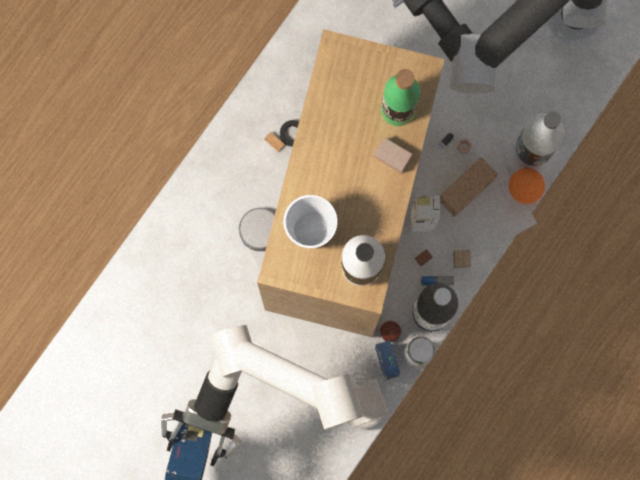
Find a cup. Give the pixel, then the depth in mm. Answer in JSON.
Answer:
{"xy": [310, 221], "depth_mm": 2913}

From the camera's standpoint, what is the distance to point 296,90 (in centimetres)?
343.4

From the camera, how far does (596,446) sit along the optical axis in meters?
3.962

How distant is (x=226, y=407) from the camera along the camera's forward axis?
297.1 cm

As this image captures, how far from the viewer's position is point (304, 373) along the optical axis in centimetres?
279.6

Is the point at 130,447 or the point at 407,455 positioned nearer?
the point at 130,447

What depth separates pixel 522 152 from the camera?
3.321 metres

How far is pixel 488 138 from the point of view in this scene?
134.71 inches

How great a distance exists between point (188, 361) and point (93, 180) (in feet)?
2.757

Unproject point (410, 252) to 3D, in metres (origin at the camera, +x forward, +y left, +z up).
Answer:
(3.387, -0.181, -0.025)

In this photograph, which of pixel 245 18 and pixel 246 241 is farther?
pixel 245 18

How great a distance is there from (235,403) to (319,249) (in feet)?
1.825

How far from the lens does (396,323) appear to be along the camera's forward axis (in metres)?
3.336

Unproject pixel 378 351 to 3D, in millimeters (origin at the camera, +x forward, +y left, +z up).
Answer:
(3277, -113, -216)

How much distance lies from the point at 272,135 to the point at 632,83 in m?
1.103

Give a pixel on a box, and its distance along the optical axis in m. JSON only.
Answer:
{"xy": [387, 360], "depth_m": 3.274}

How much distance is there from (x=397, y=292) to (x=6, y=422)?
81.4cm

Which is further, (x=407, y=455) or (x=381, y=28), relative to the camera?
(x=407, y=455)

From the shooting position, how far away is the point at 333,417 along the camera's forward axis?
107.52 inches
